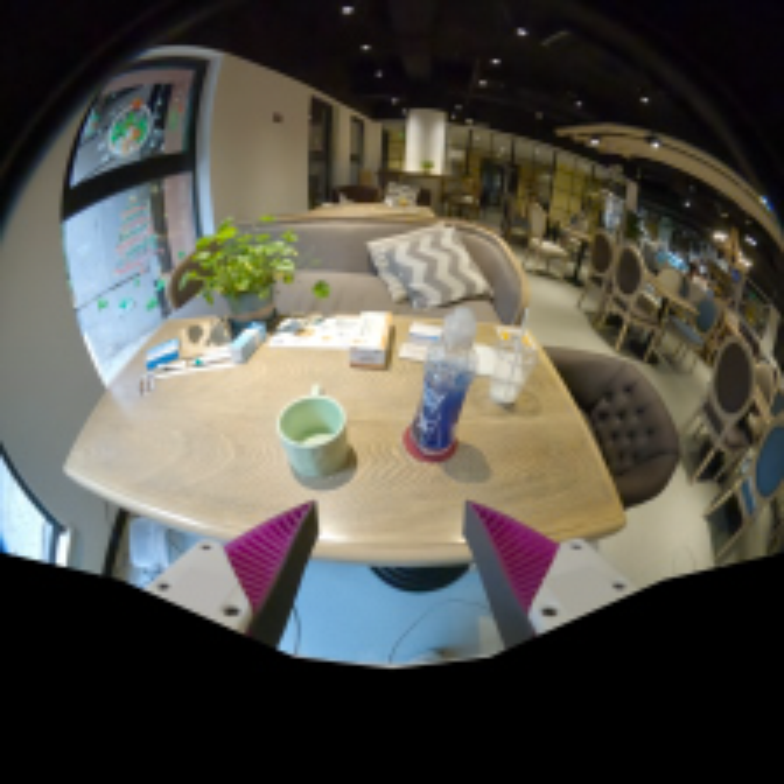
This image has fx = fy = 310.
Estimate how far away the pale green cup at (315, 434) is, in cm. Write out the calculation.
Actual size ≈ 12.2 cm
Endpoints: (298, 400), (334, 472)
Apparent size = sqrt((334 - 298)^2 + (472 - 400)^2) = 80 px
Depth = focal length * actual size / apparent size = 310 * 12.2 / 80 = 47.3 cm
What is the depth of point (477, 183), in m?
4.95
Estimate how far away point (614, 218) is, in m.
4.30
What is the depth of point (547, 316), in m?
2.65
